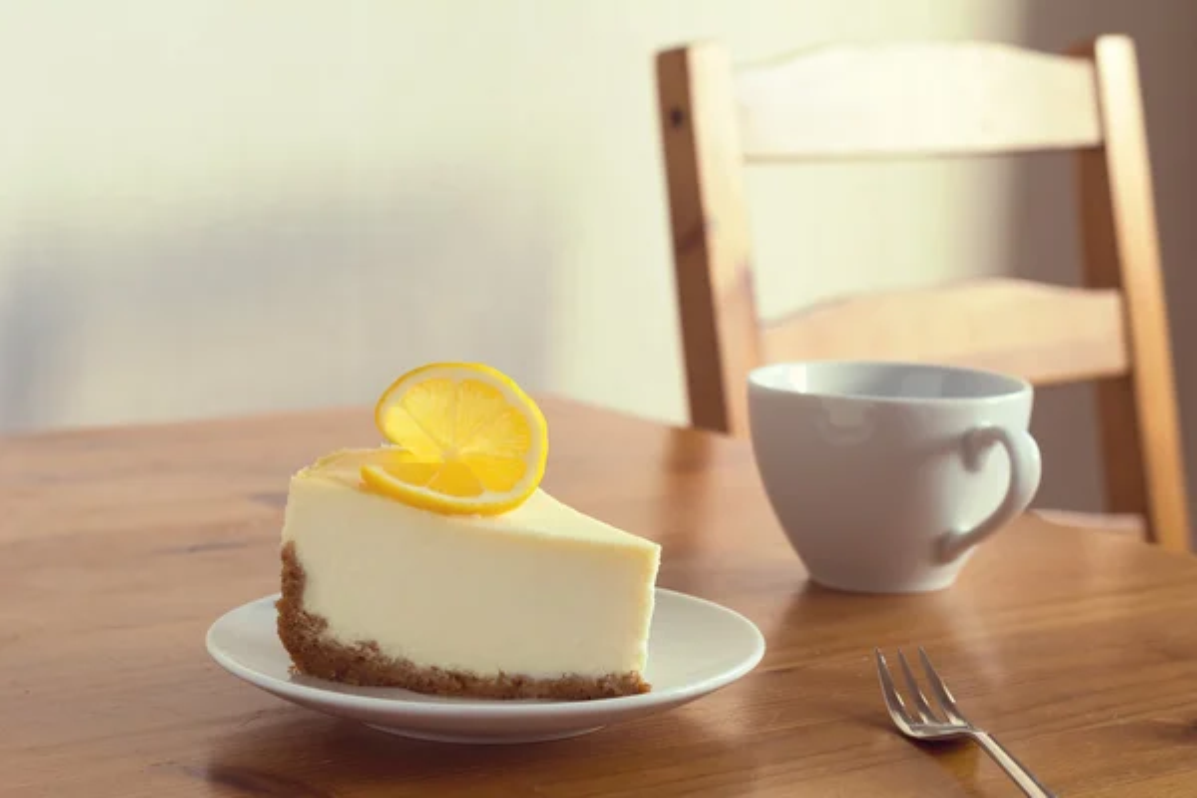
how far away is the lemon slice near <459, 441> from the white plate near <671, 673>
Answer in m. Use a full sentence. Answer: The 3D distance between the white plate near <671, 673> and the lemon slice near <459, 441> comes to 0.102 meters.
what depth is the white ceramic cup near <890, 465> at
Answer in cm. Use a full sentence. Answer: In this image, the depth of the white ceramic cup near <890, 465> is roughly 95.0 centimeters.
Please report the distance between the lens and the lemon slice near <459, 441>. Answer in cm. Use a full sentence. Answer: The estimated depth of the lemon slice near <459, 441> from the camera is 81.9 centimeters.
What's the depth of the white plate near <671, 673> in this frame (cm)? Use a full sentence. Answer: The camera is separated from the white plate near <671, 673> by 80.2 centimeters.
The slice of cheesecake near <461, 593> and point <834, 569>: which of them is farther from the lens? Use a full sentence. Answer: Measured from the camera, the farther of the slice of cheesecake near <461, 593> and point <834, 569> is point <834, 569>.
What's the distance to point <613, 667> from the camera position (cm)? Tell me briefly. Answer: Looking through the camera, point <613, 667> is about 78.5 centimeters away.
